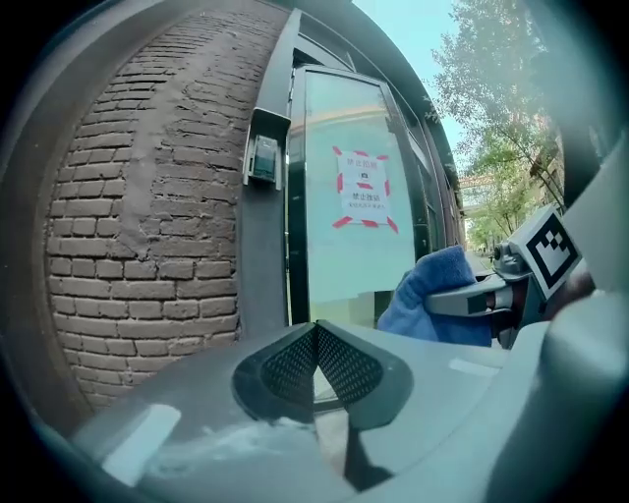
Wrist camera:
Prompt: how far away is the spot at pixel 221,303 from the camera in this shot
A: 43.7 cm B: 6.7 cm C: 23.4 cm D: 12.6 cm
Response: A

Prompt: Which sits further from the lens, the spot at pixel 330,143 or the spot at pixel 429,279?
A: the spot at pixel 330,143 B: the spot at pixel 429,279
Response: A

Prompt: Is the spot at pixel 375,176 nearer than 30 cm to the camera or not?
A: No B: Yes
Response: A

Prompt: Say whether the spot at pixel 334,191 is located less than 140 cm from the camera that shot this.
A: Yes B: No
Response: A

